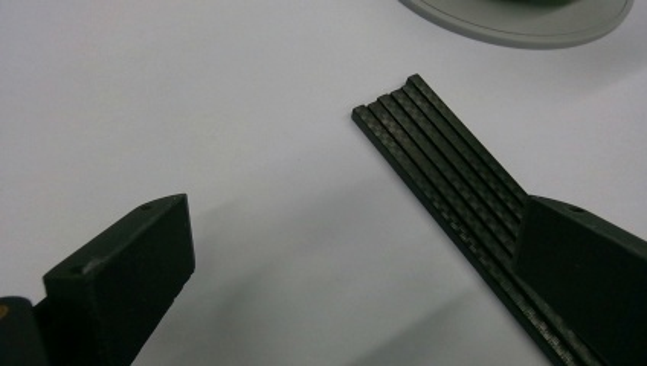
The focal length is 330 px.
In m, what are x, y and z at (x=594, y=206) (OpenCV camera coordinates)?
(0.108, 0.009, 0.131)

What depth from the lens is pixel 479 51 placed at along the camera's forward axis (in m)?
0.172

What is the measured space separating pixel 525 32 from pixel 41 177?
23.6 cm

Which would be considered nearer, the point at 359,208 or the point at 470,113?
the point at 359,208

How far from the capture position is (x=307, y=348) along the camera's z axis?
0.338ft

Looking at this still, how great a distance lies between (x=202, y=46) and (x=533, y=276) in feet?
0.556

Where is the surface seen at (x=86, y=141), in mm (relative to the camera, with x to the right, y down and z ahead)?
(-99, -18, 137)

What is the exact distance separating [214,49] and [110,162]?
7.4 cm

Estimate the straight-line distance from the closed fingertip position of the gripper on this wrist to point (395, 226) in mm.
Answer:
22

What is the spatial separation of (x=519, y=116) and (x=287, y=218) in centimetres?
11.6

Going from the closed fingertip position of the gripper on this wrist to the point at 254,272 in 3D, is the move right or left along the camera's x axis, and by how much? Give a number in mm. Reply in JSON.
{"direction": "left", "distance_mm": 33}

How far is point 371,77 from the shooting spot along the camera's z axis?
160mm

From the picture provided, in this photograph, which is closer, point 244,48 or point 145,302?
point 145,302

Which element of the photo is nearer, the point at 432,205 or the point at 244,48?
the point at 432,205

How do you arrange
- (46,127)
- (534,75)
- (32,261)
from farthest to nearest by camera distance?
(534,75) → (46,127) → (32,261)

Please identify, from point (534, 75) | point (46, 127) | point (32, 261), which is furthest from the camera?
point (534, 75)

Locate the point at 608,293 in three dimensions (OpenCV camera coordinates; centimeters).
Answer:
(5.5, 2.1, 6.3)

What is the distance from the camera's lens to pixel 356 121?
0.144m

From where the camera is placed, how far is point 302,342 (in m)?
0.104

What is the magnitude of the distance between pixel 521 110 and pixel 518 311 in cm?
9.3

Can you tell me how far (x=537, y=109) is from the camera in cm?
15.4

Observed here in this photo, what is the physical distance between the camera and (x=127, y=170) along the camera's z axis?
0.431 feet

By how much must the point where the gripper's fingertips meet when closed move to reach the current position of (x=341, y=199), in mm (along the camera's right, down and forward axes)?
(-3, -1, 14)

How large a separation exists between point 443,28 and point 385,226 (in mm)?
124

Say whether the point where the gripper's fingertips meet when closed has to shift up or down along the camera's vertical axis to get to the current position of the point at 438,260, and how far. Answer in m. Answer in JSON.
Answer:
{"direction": "down", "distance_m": 0.020}

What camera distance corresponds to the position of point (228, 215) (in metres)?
0.123

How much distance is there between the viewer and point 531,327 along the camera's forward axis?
10.6 cm
